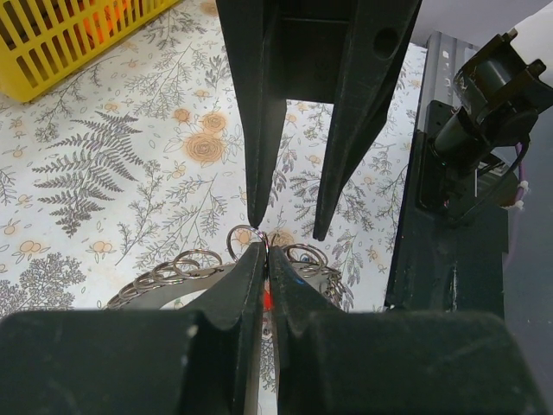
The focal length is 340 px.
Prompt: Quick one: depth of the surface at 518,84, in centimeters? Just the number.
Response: 31

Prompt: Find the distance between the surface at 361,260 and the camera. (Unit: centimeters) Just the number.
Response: 35

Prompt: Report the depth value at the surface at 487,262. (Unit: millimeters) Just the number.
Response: 372

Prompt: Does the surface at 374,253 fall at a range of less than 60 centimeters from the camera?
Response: yes

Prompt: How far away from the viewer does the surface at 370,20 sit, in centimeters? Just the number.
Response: 11

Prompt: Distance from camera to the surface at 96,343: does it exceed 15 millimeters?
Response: yes

